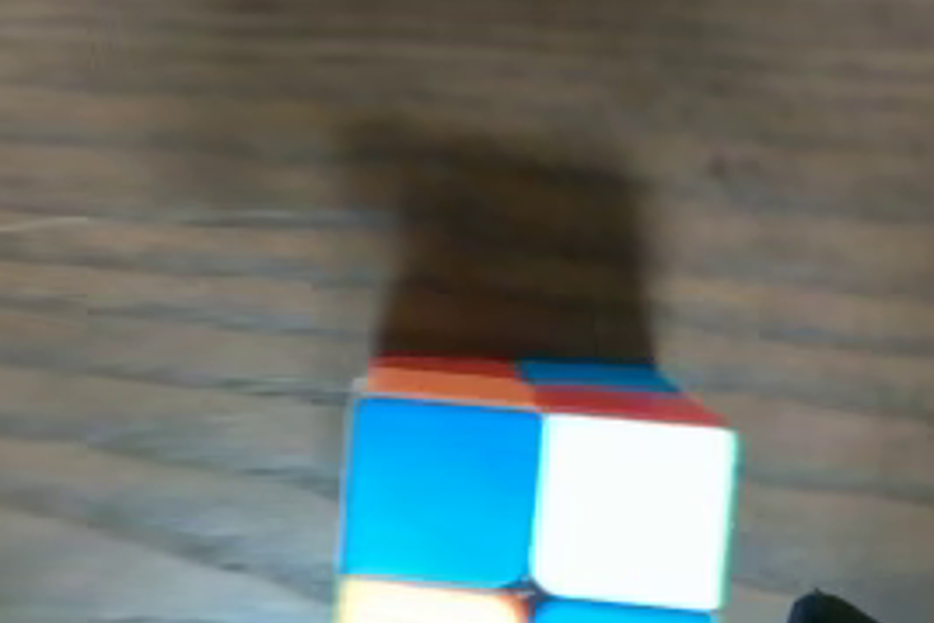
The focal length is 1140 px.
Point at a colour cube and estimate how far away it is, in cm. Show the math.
Pixel: (540, 477)
Edge pixels: (342, 551), (722, 583)
Span in the image = √((722 − 342)² + (583 − 551)²) = 381 px
Actual span ≈ 5.0 cm
Distance = focal length × actual span ÷ span in the image = 1140 × 5.0 ÷ 381 = 15.0 cm
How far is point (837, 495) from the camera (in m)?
0.195
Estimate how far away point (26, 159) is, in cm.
20.8
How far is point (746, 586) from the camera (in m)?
0.197
